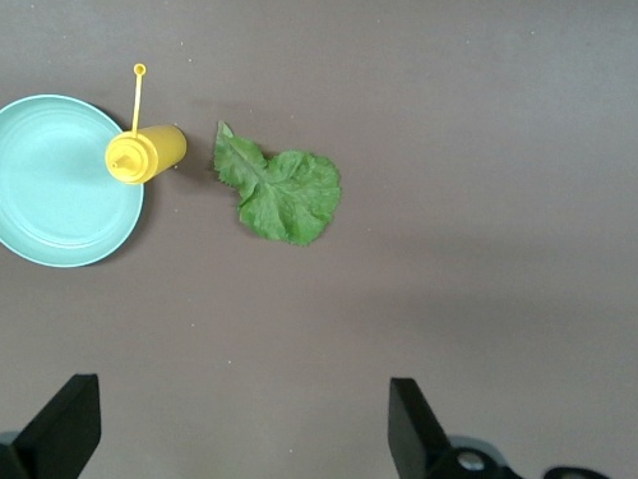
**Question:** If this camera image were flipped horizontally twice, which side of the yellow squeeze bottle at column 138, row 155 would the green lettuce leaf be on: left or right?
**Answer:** right

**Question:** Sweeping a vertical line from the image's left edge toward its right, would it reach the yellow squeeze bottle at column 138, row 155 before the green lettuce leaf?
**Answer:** yes

